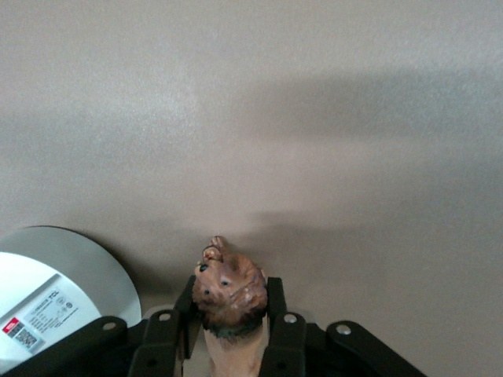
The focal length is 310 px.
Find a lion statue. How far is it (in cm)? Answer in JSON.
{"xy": [229, 294], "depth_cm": 11.9}
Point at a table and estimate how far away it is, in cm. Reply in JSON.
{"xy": [314, 118], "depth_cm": 16.3}
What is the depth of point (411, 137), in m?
0.162
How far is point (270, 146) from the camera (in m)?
0.168
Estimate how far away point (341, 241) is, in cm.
17.9
